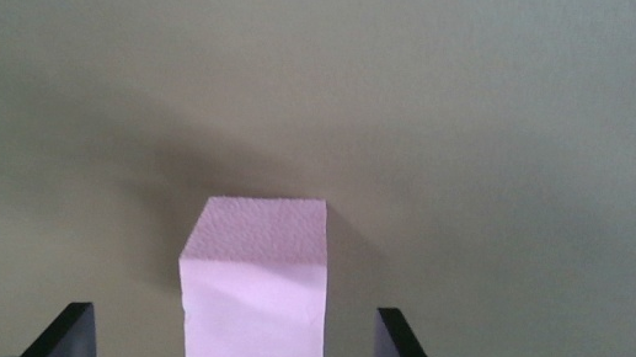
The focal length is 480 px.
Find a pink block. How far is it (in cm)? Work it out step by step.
Position in the image: (256, 307)
Edges: (181, 290), (327, 294)
Size in pixels = √((327 − 181)² + (294 − 290)²) = 146 px
Physical size ≈ 5.7 cm
Depth = focal length × physical size / size in pixels = 480 × 5.7 / 146 = 18.7 cm
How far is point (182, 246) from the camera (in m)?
0.256
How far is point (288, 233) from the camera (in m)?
0.205
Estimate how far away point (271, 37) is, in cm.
21.0
